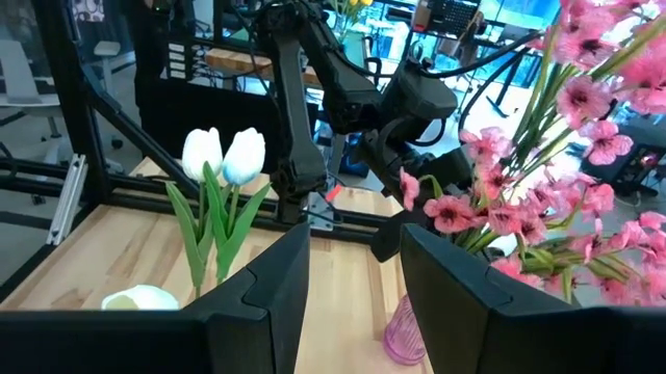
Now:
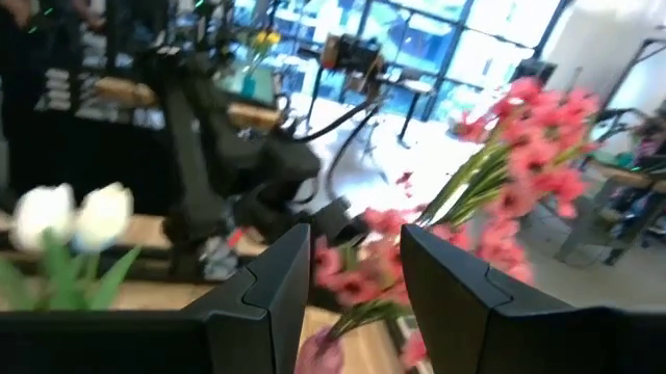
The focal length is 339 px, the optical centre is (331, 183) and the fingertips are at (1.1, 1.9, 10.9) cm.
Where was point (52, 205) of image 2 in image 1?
[208, 142]
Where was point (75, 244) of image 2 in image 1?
[224, 177]
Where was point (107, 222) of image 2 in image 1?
[250, 159]
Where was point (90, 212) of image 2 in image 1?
[236, 150]
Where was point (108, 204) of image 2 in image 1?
[252, 142]
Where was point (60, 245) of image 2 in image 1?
[214, 176]
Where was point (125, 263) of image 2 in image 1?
[259, 198]
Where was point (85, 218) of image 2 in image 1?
[232, 155]
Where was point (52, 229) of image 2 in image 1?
[208, 163]
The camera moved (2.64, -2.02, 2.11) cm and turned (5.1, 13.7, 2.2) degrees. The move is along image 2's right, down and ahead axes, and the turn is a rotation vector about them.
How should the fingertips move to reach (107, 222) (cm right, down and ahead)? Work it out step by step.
Match in image 1: (250, 159)
Lens distortion: small
Corrected for the turn = (250, 159) rotated by (-5.1, -13.7, -2.2) degrees = (157, 194)
Shift in x = 157 − 107 = 50 px
Pixels from centre = 157 − 331 = -174 px
Depth = (focal length × move right − pixels from centre × move ahead) / shift = (339 × 2.64 − (-174) × 2.11) / 50 = (894.96 − (-367.14)) / 50 = 1262.1 / 50 = 25.2 cm
Right of the camera ≈ -16.8 cm
Down from the camera ≈ 3.0 cm
From the fingertips = (right, down, depth) − fingertips = (-16.8, 3.0, 25.2) − (1.1, 1.9, 10.9) = (-17.9, 1.1, 14.3) cm
Between the fingers? no
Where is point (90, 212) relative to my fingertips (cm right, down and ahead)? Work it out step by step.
Match in image 1: (236, 150)
Lens distortion: too large to triangulate
Depth ≈ 24.1 cm
Right of the camera ≈ -17.4 cm
Down from the camera ≈ 2.1 cm
From the fingertips = (right, down, depth) − fingertips = (-17.4, 2.1, 24.1) − (1.1, 1.9, 10.9) = (-18.5, 0.2, 13.2) cm
Between the fingers? no
